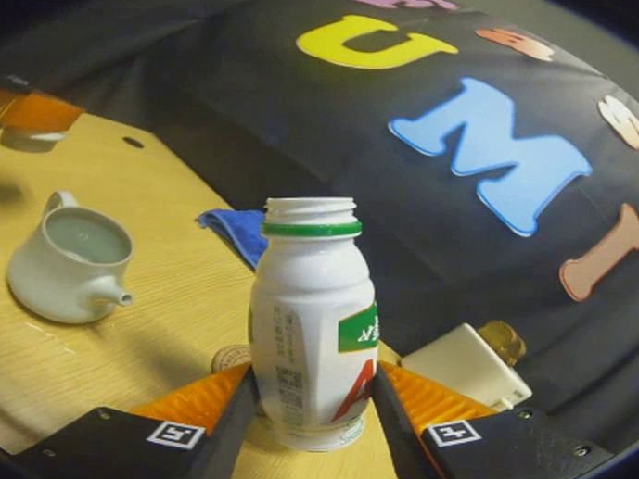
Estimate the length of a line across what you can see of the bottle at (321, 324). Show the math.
Actual size ≈ 5.2 cm
Edges: (249, 324), (378, 324)
Apparent size = 378 − 249 = 129 px
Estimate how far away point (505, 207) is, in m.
0.431
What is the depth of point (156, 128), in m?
0.671
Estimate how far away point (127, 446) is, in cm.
6.3
